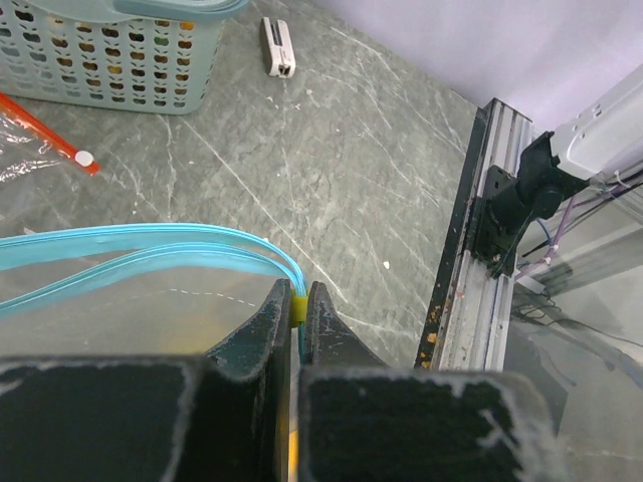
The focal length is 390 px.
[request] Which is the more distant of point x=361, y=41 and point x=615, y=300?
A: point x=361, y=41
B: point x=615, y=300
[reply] B
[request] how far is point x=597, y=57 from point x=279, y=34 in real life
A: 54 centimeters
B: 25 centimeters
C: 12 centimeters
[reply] A
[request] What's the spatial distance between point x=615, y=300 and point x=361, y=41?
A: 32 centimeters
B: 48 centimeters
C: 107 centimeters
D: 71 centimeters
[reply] C
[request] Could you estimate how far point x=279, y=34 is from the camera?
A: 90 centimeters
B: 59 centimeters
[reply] B
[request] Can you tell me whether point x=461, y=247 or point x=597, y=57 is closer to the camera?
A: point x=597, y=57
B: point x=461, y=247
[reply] B
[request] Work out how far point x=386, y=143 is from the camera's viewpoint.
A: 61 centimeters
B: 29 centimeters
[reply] A
